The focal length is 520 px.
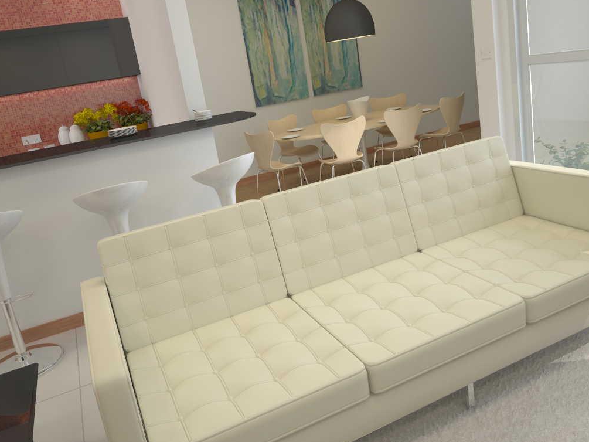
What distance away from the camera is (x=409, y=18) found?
25.6 ft

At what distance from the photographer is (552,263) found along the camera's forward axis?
97.5 inches

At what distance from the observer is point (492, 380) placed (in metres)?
2.41

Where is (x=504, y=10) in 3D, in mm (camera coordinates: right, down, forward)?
(1896, -1897, 4577)

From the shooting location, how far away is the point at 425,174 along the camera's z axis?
114 inches

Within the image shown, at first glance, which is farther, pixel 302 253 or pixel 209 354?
pixel 302 253

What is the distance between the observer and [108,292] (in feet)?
7.73

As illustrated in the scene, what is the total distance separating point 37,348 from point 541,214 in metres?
3.20

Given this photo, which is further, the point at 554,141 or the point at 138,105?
the point at 138,105

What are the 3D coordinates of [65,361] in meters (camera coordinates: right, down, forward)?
(-1.40, 0.86, 3.24)

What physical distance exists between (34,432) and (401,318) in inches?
74.1

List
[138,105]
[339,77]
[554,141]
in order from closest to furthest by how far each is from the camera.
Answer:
[554,141], [138,105], [339,77]

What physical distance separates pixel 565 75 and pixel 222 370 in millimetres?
3837

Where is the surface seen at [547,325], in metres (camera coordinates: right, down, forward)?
(1.11, 0.46, 2.29)

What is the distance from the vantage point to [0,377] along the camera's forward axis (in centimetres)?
232

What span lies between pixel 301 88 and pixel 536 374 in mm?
5634

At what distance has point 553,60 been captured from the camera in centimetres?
433

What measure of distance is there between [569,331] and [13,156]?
361cm

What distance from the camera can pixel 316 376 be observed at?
75.4 inches

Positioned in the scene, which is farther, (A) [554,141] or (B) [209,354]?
(A) [554,141]

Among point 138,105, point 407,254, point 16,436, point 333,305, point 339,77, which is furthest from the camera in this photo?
point 339,77

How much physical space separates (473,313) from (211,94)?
543cm

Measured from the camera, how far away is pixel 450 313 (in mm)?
2188
